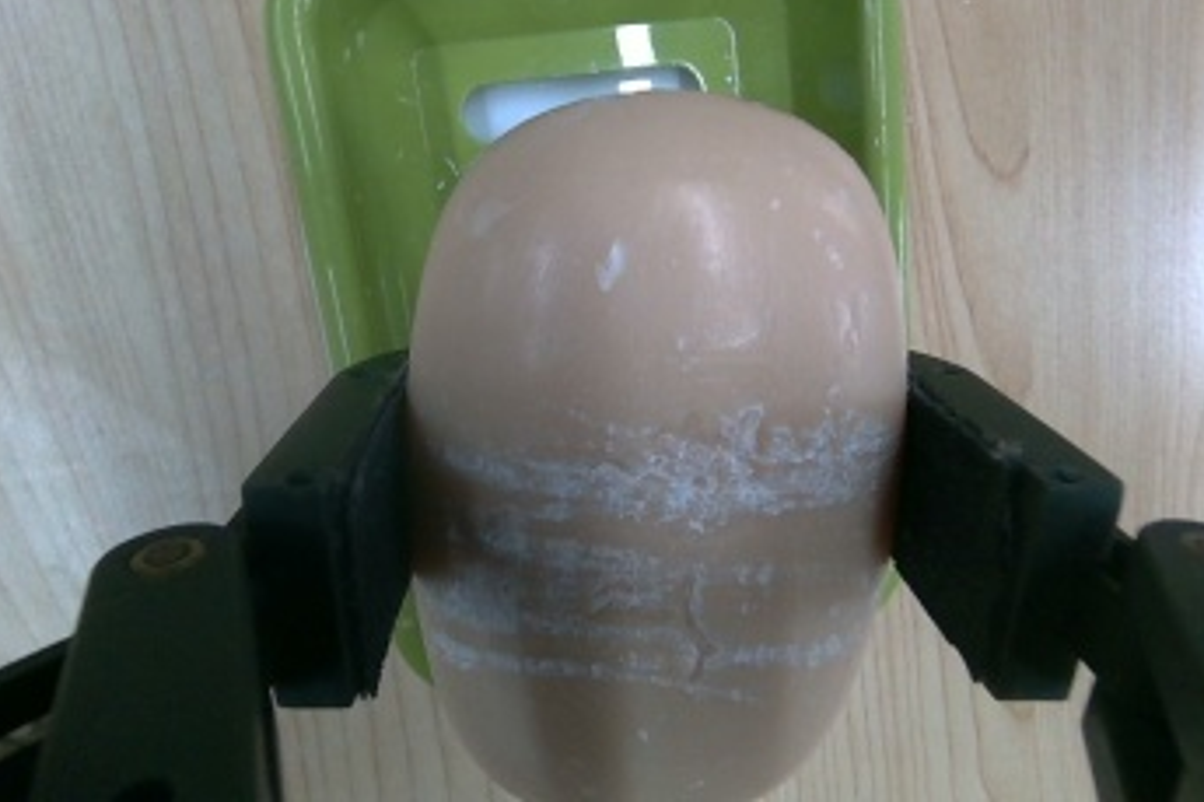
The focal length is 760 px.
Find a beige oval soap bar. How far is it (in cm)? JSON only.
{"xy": [659, 344], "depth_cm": 6.2}
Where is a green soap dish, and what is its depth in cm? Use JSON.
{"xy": [428, 50], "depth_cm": 13.6}
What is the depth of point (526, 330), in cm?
6.4
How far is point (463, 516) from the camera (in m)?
0.070
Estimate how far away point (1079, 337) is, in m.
0.168
